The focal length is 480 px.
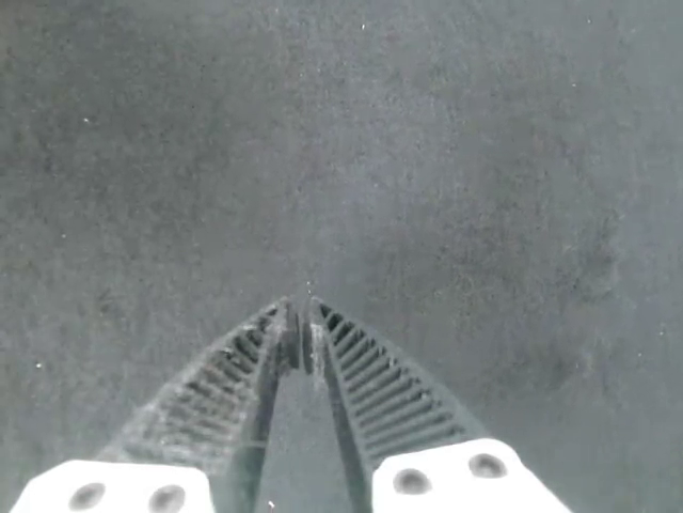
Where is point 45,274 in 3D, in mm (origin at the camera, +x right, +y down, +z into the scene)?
(-100, 8, 168)

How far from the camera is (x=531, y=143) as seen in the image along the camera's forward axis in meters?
0.210

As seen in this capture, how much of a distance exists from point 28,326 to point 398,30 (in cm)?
18.1

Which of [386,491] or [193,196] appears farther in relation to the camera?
[193,196]

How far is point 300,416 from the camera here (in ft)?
0.589

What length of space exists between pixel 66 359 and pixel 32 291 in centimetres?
2.6

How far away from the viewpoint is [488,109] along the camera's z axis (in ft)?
0.683

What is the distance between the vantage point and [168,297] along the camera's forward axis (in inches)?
6.89

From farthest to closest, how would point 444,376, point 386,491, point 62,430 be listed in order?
1. point 444,376
2. point 62,430
3. point 386,491

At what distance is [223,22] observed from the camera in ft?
0.623

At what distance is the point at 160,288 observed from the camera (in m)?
0.175

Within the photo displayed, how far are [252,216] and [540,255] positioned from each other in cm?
12.1

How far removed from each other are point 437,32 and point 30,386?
0.206 metres

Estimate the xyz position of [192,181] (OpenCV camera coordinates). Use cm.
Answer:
(-5.3, -2.6, 18.1)

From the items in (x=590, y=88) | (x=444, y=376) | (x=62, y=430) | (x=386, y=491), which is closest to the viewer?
(x=386, y=491)

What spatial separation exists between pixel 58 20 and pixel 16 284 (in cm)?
9.7

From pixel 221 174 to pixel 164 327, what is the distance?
0.196ft

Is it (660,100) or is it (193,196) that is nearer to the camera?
(193,196)

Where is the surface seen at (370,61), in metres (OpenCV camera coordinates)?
(0.015, -0.078, 0.200)

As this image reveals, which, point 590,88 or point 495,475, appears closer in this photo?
point 495,475

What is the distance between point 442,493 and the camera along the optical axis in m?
0.072

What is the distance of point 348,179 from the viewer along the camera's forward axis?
0.193 meters

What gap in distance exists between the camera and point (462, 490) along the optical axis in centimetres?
7.2
